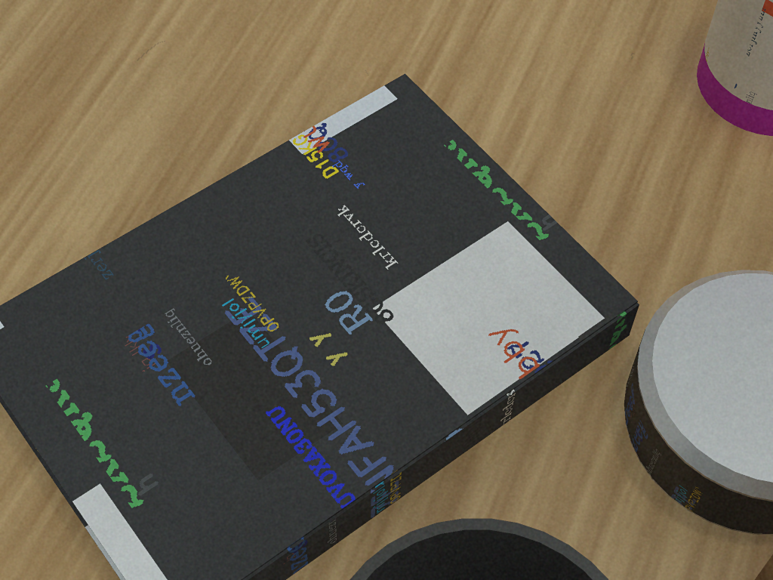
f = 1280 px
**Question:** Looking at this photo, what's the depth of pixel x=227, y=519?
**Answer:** 397 mm.

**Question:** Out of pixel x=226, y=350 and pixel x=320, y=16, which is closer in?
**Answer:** Pixel x=226, y=350.

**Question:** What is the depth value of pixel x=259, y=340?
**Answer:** 432 mm.

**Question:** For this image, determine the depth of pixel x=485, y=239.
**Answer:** 455 mm.

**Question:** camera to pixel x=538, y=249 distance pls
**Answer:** 453 mm.

